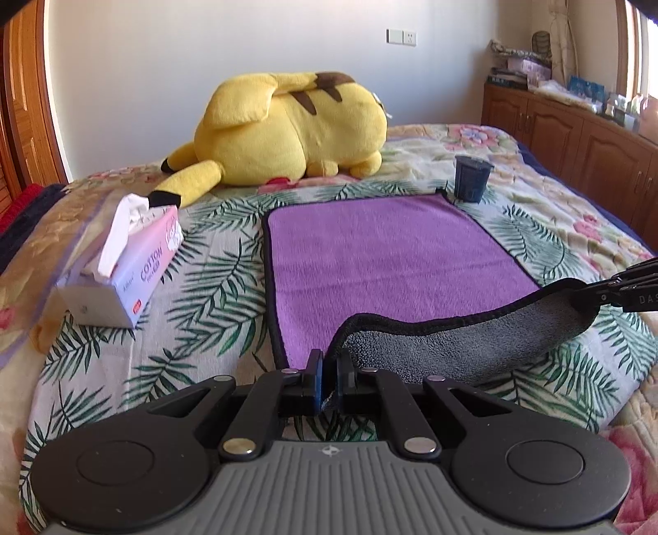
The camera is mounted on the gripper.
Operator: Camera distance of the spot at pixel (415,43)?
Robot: Roughly 48.3in from the viewpoint.
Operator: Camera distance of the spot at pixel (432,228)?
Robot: Roughly 14.7in from the viewpoint.
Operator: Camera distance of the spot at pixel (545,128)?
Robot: Roughly 43.4in from the viewpoint.
